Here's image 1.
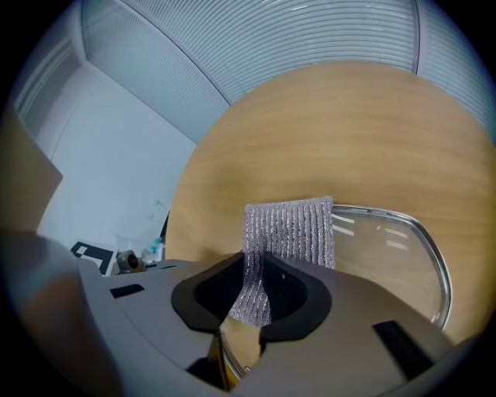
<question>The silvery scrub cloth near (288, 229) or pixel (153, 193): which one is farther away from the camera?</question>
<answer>pixel (153, 193)</answer>
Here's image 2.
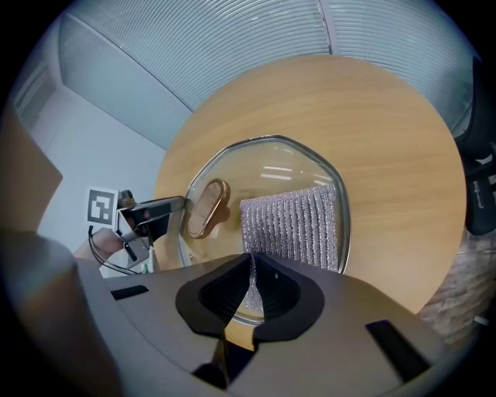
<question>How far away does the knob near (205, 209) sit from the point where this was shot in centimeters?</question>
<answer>12.4 cm</answer>
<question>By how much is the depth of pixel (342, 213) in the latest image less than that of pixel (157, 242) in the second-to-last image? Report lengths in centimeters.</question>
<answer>81.8 cm</answer>
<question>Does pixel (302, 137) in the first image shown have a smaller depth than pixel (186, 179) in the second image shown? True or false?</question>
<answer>true</answer>
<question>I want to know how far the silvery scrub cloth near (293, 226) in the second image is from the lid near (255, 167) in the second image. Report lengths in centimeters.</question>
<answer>13.9 cm</answer>
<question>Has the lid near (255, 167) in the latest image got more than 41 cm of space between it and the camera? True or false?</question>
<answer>false</answer>
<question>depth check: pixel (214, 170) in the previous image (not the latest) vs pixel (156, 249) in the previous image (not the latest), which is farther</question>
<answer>pixel (156, 249) in the previous image (not the latest)</answer>
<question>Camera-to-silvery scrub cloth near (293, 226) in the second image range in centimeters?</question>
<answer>8.3 cm</answer>
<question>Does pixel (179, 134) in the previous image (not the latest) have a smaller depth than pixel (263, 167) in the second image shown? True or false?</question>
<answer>false</answer>
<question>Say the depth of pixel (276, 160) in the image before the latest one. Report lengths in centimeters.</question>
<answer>18.7 cm</answer>
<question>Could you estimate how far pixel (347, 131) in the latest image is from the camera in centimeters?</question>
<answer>14.2 cm</answer>
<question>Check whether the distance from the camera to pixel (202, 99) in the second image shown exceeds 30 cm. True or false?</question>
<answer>true</answer>
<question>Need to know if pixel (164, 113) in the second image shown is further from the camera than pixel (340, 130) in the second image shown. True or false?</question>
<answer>true</answer>
